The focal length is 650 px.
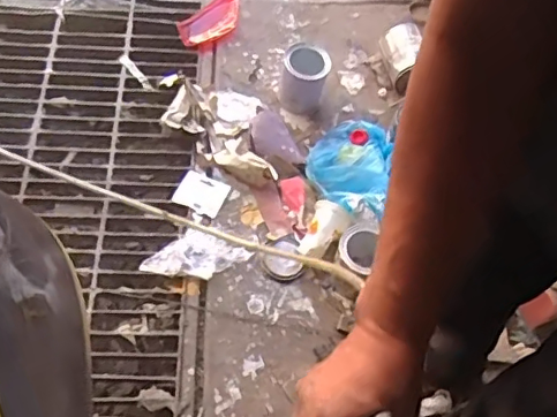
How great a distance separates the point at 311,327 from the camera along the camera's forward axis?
1.295 m

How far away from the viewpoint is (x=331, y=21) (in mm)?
1673

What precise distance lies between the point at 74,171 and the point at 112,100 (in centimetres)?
20.1

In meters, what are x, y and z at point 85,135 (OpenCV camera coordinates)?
(-0.431, -0.164, 1.456)

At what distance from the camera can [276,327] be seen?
1289mm

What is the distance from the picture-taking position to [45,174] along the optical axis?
55.30 inches

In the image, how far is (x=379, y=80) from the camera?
5.193 ft

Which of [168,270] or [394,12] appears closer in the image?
[168,270]

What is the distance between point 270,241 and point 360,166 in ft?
0.839

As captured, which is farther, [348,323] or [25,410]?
[348,323]

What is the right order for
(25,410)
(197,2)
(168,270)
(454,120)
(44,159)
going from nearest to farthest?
(454,120) → (25,410) → (168,270) → (44,159) → (197,2)

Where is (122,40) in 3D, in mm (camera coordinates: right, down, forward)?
(-378, -407, 1578)

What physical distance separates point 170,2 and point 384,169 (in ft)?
2.357

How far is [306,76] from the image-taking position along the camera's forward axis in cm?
144.2

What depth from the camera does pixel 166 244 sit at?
1327 mm

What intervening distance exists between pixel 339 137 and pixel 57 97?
65.3 centimetres

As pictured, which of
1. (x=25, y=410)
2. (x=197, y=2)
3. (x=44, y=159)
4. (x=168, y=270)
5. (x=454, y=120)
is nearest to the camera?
(x=454, y=120)

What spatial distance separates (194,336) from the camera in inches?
49.23

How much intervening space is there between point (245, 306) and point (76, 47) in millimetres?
766

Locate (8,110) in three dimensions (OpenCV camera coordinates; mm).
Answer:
(-615, -225, 1488)

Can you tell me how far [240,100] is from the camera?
1.520 m

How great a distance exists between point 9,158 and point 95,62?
1.014 ft

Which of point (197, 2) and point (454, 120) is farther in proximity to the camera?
point (197, 2)
